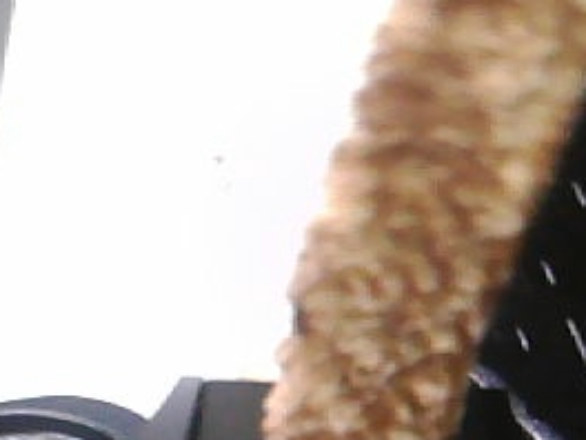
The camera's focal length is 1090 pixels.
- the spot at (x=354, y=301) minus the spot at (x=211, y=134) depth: -28.6 centimetres.
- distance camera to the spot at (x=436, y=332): 8.6 centimetres.
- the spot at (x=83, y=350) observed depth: 46.6 centimetres.
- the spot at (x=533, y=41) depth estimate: 7.9 centimetres.
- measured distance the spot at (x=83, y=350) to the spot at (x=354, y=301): 39.5 centimetres.
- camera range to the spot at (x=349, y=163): 8.4 centimetres.
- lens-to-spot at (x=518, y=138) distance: 8.1 centimetres.
